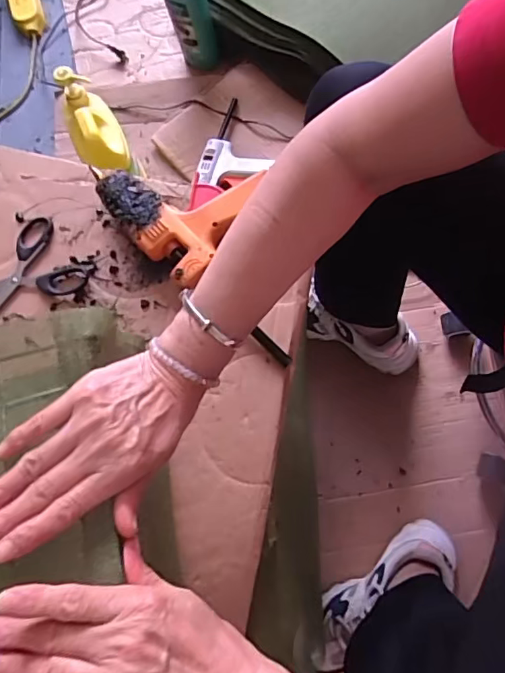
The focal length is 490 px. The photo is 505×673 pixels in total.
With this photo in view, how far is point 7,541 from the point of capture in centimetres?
34.3

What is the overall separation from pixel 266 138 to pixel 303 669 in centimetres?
85.4

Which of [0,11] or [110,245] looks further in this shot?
[0,11]

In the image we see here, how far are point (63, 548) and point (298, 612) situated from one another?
0.505 meters

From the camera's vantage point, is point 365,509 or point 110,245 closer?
point 110,245

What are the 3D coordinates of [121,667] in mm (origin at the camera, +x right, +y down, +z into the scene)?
(-70, 182, 321)

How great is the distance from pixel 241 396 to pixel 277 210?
0.705 ft

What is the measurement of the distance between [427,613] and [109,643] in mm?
334

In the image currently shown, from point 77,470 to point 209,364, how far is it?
109 millimetres

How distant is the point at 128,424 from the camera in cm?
36.6

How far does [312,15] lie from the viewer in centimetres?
82.0

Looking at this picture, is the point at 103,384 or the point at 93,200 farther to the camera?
the point at 93,200

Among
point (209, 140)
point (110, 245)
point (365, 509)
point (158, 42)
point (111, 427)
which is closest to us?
point (111, 427)

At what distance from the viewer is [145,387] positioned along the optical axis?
386 mm

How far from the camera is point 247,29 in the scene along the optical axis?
0.886 metres

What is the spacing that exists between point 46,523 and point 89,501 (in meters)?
0.025

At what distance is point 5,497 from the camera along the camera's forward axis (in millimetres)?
354

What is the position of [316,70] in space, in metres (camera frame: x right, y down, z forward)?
(0.116, -0.488, 0.837)

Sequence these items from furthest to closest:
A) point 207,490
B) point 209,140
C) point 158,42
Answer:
1. point 158,42
2. point 209,140
3. point 207,490

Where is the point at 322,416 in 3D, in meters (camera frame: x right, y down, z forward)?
(0.117, 0.124, 0.815)

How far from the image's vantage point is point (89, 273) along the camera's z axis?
0.548m

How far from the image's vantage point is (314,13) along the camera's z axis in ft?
2.699

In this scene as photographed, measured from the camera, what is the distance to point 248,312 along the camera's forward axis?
1.254 ft
